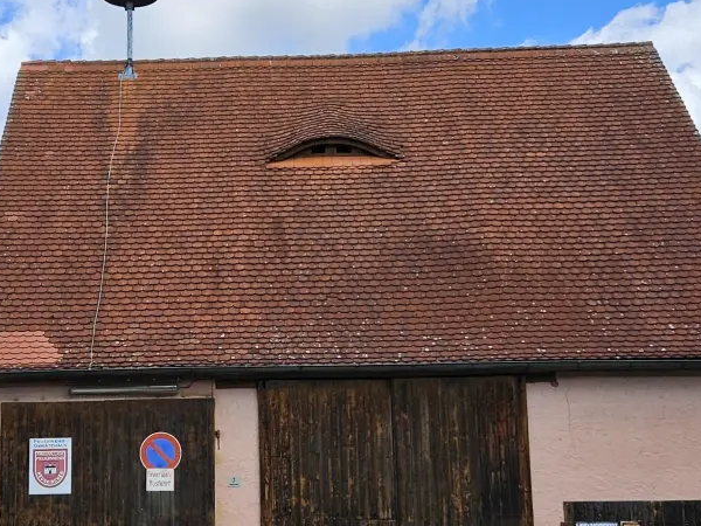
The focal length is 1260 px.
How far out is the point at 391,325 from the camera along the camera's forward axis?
16805 millimetres

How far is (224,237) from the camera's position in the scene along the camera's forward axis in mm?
18152

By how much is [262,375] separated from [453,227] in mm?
4026

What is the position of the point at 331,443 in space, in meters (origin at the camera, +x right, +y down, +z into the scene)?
(-0.25, 2.32, 16.25)

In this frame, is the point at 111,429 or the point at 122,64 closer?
the point at 111,429

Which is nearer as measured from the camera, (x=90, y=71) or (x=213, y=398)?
(x=213, y=398)

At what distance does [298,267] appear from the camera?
58.2ft

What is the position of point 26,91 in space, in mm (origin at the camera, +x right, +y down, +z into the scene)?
(-5378, -2878, 20632)

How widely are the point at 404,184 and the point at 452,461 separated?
4.82 meters

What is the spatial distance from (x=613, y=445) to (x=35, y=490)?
7416 millimetres

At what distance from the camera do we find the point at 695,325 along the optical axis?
1724cm

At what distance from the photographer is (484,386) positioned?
54.7 feet

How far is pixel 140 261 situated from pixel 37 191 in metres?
2.28

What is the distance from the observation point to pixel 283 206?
61.8 feet

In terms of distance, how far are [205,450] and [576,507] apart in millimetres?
4745

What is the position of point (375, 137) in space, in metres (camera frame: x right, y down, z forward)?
(0.35, -1.96, 20.25)

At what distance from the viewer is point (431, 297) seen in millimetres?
17336

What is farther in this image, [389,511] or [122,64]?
[122,64]

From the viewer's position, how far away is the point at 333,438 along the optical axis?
1626cm

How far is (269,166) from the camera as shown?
19581 millimetres

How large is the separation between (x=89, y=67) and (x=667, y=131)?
371 inches
